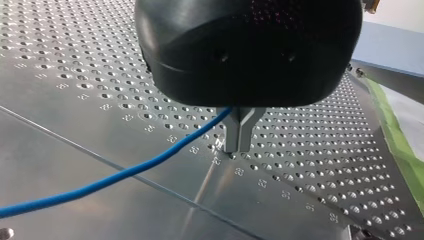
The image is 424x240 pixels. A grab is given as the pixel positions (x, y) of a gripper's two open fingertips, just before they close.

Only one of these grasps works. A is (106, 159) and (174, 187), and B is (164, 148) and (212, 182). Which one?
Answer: B

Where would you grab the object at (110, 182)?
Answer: [[159, 142], [220, 183]]

